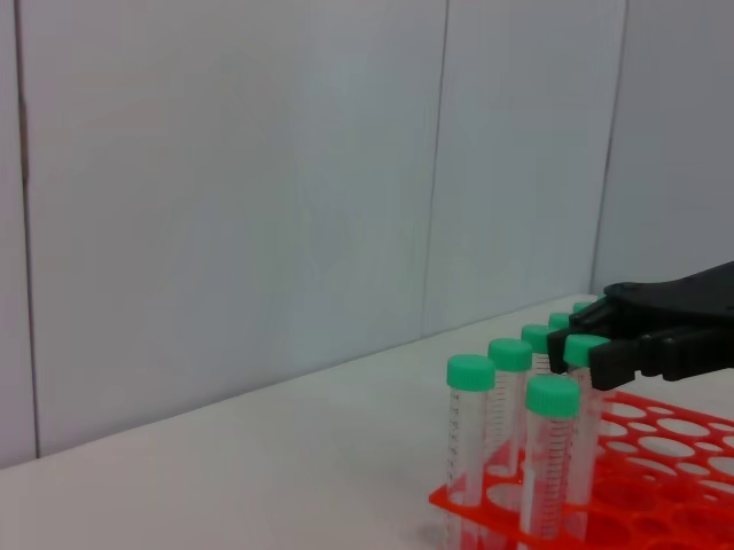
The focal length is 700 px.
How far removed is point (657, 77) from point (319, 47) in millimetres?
553

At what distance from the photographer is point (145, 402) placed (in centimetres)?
51.4

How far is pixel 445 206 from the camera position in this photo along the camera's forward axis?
2.383 feet

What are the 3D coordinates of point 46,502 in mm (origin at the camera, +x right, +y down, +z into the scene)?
(-177, 127, 398)

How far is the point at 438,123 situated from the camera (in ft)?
2.267

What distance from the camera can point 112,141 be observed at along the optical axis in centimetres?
45.8

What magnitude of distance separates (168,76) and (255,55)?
0.246 feet

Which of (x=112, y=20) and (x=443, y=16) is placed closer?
(x=112, y=20)

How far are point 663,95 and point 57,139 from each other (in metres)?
0.768

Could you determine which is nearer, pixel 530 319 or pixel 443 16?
pixel 443 16

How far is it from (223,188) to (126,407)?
0.174m

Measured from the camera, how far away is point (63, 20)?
0.422 metres

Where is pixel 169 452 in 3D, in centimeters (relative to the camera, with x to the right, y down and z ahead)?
(-12.5, 11.5, 46.4)

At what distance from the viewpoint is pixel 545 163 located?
0.852 m

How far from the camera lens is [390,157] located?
65.0cm

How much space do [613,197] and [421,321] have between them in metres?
0.402

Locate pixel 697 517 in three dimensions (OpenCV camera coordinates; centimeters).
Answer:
(15.2, 10.8, 31.7)

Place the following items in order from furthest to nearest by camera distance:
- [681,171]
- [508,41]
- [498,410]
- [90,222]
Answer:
[681,171] → [508,41] → [90,222] → [498,410]

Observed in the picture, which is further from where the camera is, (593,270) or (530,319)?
(593,270)

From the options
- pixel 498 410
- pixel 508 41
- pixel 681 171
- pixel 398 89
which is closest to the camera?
pixel 498 410

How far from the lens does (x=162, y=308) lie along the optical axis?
0.509 meters

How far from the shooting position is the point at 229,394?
56.8cm

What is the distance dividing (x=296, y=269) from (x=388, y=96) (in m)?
0.179
